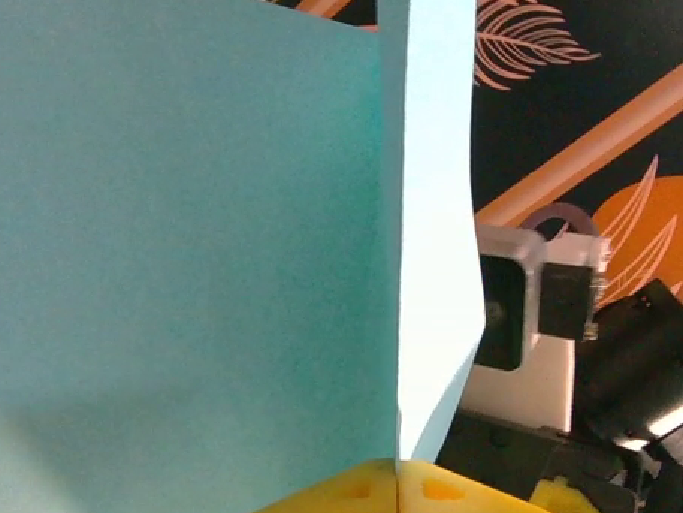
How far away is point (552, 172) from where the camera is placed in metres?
0.681

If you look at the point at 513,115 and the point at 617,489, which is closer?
the point at 617,489

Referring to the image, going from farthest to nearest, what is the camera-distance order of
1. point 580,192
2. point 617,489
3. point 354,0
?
point 354,0, point 580,192, point 617,489

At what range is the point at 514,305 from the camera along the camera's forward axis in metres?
0.179

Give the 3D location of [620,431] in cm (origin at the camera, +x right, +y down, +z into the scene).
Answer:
(11.6, 7.3, 23.5)

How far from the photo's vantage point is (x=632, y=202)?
0.651 meters

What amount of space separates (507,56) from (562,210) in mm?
193

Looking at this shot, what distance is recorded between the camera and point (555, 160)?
0.679 meters

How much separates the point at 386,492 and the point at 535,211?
0.656 meters

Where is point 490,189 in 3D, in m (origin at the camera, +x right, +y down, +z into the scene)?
(0.181, -0.081, 0.706)

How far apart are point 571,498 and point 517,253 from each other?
0.074 meters

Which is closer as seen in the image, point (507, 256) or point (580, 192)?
point (507, 256)

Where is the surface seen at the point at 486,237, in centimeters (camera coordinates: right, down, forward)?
(4.6, -0.6, 18.7)

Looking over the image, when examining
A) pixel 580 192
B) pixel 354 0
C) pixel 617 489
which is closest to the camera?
pixel 617 489

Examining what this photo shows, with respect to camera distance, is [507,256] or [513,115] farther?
[513,115]

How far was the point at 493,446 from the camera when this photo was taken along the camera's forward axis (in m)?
0.191

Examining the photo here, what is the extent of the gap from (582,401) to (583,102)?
20.29 inches

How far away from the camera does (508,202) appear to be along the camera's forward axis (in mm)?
699

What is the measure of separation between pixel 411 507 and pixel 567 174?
26.22 inches

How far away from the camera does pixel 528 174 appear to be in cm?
69.1

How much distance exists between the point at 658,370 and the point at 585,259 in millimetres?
89

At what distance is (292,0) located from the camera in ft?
2.580

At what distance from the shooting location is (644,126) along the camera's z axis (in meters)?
0.644
